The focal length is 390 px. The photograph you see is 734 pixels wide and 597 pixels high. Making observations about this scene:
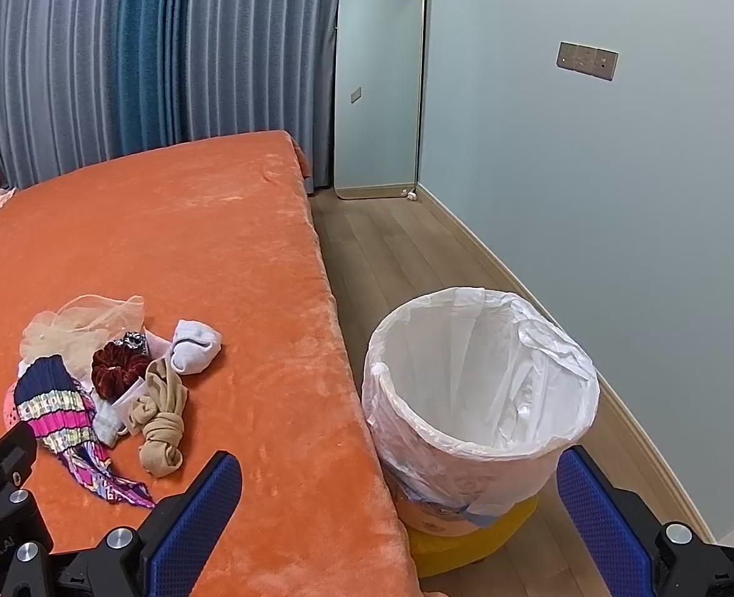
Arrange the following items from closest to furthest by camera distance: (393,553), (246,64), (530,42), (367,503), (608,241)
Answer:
1. (393,553)
2. (367,503)
3. (608,241)
4. (530,42)
5. (246,64)

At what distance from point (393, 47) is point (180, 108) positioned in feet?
3.899

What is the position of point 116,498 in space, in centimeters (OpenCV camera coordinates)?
(-23.6, 17.0, 26.6)

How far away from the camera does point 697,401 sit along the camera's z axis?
2.140 feet

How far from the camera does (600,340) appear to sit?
99.5 cm

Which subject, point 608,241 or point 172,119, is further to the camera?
point 172,119

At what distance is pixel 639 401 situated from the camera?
0.846m

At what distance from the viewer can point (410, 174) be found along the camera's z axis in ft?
7.448

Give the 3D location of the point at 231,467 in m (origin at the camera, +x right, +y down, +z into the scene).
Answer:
(-0.041, 0.048, 0.102)

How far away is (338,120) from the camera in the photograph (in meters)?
2.009

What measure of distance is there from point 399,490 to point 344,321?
2.925 feet

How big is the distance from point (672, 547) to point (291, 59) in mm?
2199

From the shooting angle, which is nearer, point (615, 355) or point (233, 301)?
point (233, 301)

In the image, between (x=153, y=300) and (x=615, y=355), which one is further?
(x=615, y=355)

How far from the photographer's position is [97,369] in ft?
1.152

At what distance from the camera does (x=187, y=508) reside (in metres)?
0.078

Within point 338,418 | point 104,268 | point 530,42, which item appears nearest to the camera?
point 338,418

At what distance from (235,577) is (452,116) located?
6.327ft

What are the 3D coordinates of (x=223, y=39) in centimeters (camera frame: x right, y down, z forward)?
(-76.1, -135.4, 157.9)

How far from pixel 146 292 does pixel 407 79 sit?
1968mm

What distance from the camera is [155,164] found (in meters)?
1.178

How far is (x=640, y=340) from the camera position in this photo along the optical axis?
843mm

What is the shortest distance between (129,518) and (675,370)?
108.3 cm
